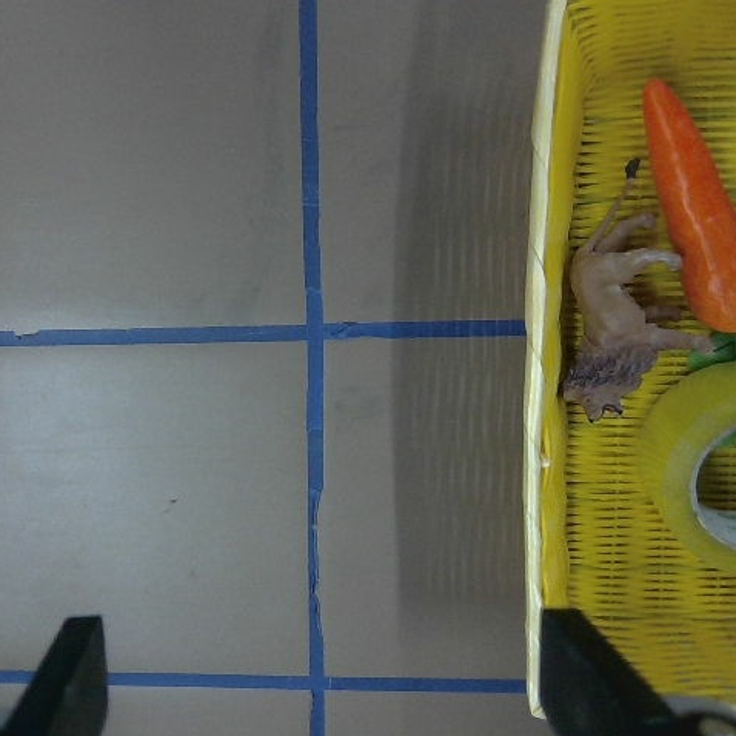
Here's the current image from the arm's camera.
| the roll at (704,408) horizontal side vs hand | Right |
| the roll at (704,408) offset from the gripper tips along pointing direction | 22.2 cm |
